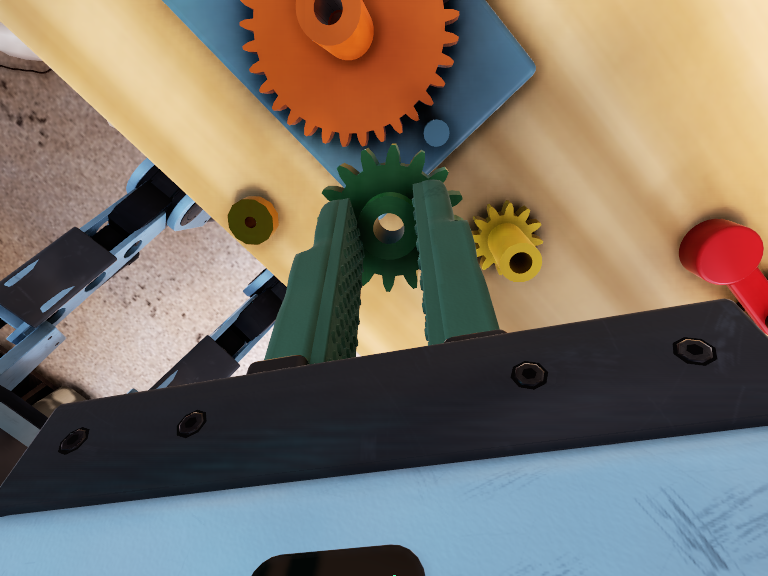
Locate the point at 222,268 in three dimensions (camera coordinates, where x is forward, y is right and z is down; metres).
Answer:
(1.198, -0.445, -0.054)

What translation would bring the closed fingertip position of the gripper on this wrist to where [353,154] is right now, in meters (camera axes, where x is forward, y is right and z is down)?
(0.081, -0.017, -0.046)

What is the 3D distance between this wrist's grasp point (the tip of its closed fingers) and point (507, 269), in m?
0.083

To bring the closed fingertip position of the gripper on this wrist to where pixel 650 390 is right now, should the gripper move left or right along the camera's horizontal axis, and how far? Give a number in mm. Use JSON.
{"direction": "right", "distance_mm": 31}

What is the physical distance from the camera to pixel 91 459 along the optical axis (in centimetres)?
6.6

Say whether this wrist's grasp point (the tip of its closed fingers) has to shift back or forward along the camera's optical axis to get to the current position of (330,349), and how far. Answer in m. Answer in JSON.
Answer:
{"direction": "back", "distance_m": 0.056}

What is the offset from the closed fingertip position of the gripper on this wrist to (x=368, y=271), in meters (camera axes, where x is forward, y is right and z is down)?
(0.014, -0.007, 0.019)

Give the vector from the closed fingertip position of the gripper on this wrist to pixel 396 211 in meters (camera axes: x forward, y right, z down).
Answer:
(-0.005, 0.003, -0.001)

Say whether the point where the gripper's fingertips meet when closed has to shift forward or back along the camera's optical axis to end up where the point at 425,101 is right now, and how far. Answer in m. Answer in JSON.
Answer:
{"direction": "forward", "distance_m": 0.057}

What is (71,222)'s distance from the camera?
1183 mm

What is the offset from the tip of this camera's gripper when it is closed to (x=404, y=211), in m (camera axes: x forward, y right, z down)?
(-0.005, 0.006, -0.001)

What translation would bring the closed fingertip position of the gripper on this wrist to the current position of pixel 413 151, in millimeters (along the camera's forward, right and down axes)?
(78, 14, -47)

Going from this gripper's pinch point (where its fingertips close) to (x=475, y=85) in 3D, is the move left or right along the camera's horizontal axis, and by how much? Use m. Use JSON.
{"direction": "right", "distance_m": 0.044}

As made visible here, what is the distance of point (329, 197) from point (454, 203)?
0.145 feet

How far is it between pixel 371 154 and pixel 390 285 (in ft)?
0.158

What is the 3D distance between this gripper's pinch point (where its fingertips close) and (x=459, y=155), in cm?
10.9

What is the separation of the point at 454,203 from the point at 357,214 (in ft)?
0.114

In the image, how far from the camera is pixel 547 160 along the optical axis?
0.237 m

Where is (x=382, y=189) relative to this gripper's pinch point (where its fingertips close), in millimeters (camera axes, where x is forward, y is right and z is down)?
(2, -2, -10)

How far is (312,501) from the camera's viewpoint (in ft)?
0.169
